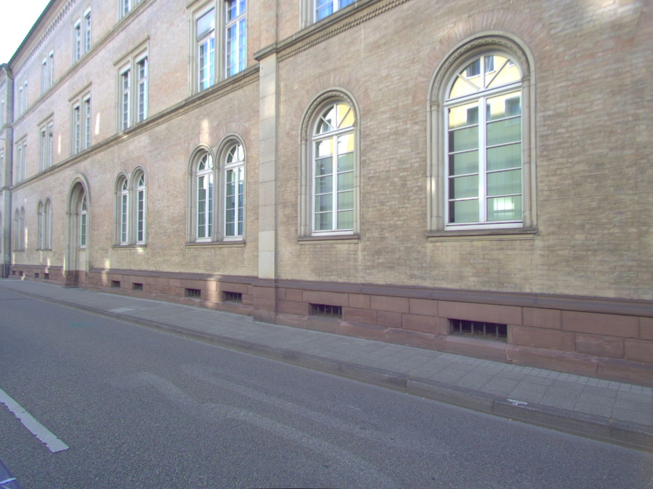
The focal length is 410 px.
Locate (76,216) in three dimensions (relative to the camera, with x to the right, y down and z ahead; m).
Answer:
(-11.96, -1.32, 18.64)

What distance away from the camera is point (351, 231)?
7.88 meters

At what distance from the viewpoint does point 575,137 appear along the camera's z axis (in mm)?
5377

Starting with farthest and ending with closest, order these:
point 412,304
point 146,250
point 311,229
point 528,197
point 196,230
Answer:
1. point 146,250
2. point 196,230
3. point 311,229
4. point 412,304
5. point 528,197

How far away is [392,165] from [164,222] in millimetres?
8438

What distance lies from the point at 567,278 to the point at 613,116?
6.45ft

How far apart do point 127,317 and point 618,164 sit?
33.2ft

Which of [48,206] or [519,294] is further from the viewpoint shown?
[48,206]

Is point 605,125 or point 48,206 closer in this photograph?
point 605,125

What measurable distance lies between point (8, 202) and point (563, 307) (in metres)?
32.2

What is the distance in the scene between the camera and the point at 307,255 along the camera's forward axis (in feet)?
26.9

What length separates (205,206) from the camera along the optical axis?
1143 centimetres

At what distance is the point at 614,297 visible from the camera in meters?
5.06

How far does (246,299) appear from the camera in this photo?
387 inches

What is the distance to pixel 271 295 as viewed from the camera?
863cm

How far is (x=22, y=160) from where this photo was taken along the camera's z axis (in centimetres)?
2473

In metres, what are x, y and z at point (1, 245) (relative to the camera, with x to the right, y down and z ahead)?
(-22.34, 0.06, 26.43)

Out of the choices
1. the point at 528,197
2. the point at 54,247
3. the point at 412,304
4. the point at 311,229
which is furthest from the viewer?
the point at 54,247

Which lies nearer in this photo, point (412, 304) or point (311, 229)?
point (412, 304)

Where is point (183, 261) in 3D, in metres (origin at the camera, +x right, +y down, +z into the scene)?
(-4.25, 0.49, 11.82)

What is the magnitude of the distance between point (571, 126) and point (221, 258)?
8043 millimetres

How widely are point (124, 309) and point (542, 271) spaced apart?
33.6 feet

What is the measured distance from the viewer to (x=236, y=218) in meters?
10.6
